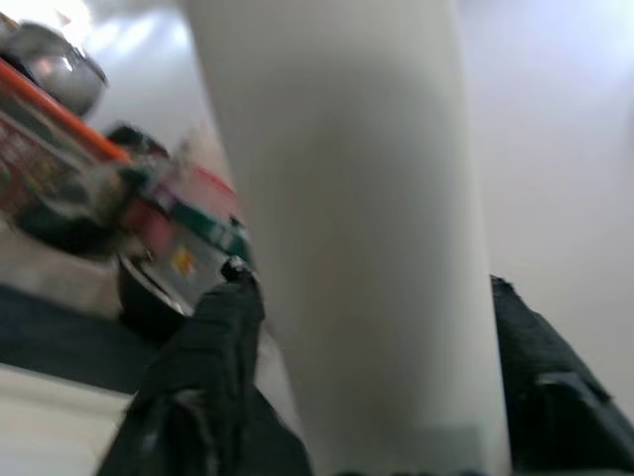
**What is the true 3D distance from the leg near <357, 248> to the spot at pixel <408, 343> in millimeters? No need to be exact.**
approx. 16 mm

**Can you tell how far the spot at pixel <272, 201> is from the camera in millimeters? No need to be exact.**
approx. 64 mm

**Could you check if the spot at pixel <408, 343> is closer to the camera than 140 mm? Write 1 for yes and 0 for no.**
1

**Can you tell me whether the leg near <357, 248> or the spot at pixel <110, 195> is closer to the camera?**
the leg near <357, 248>

